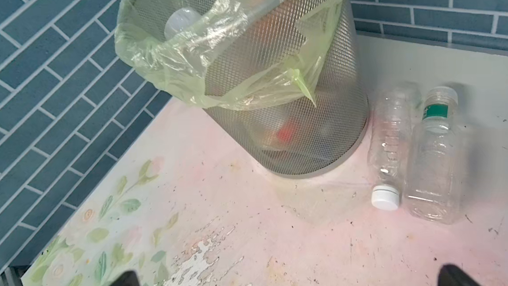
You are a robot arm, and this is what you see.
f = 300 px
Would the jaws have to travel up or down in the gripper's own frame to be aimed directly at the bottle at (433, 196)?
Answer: In the tool frame, the vertical direction toward the bottle at (433, 196) is down.
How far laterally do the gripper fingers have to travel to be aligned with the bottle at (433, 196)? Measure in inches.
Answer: About 7.5 in to the right.
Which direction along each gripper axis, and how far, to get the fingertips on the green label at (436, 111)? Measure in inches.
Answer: It's 7.9 in to the right, 3.5 in down and 11.3 in forward.
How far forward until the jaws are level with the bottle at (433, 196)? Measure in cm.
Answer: About 23.0 cm.
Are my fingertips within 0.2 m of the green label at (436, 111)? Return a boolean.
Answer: false
